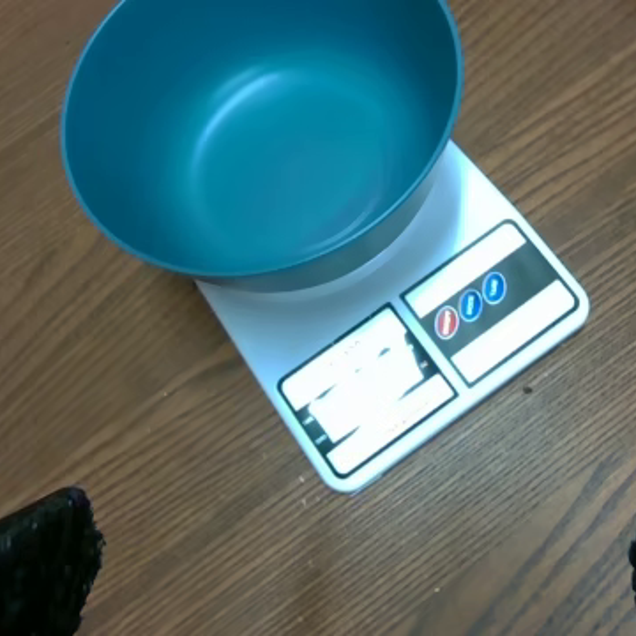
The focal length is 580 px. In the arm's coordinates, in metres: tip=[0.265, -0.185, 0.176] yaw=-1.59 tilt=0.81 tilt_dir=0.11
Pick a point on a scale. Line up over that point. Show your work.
Scale: at (378, 350)
Spot straight below the gripper: (428, 526)
Offset right in the image ≈ -0.021 m
Offset up in the image ≈ 0.079 m
Image right, in the arm's axes = (cos(yaw), sin(yaw)) = (cos(-1.59), sin(-1.59)) = (-0.019, -1.000)
Image up, in the arm's axes = (-sin(yaw), cos(yaw)) = (1.000, -0.019)
Move = offset right × image right + offset up × image up = -0.021 × (-0.019, -1.000) + 0.079 × (1.000, -0.019) = (0.079, 0.019) m
Target = tip + move = (0.265, -0.185) + (0.079, 0.019) = (0.344, -0.166) m
Length of the move = √(0.079² + 0.019²) = 0.081 m
Lined up before moving (within 0.02 m)? 0.081 ≥ 0.02, so no
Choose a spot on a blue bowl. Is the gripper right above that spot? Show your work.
Blue bowl: at (260, 112)
Spot straight below the gripper: (428, 526)
Offset right in the image ≈ -0.082 m
Offset up in the image ≈ 0.204 m
Image right, in the arm's axes = (cos(yaw), sin(yaw)) = (cos(-1.59), sin(-1.59)) = (-0.019, -1.000)
Image up, in the arm's axes = (-sin(yaw), cos(yaw)) = (1.000, -0.019)
Move = offset right × image right + offset up × image up = -0.082 × (-0.019, -1.000) + 0.204 × (1.000, -0.019) = (0.206, 0.078) m
Target = tip + move = (0.265, -0.185) + (0.206, 0.078) = (0.471, -0.107) m
Length of the move = √(0.206² + 0.078²) = 0.220 m
Lined up (within 0.02 m)? 0.220 ≥ 0.02, so no
